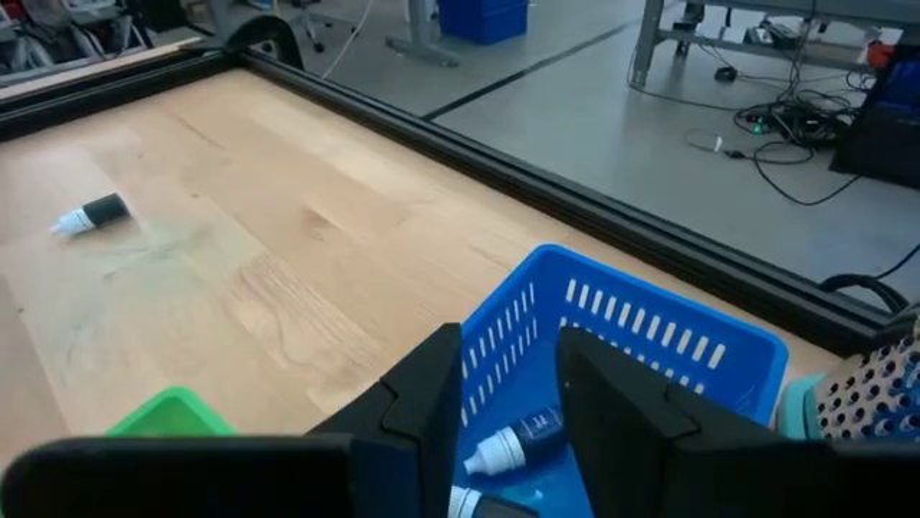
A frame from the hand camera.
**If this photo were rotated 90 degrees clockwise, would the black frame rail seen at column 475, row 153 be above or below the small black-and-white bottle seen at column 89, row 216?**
below

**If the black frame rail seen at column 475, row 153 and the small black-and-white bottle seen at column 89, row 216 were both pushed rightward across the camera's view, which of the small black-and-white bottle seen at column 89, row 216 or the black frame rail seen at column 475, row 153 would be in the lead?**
the black frame rail

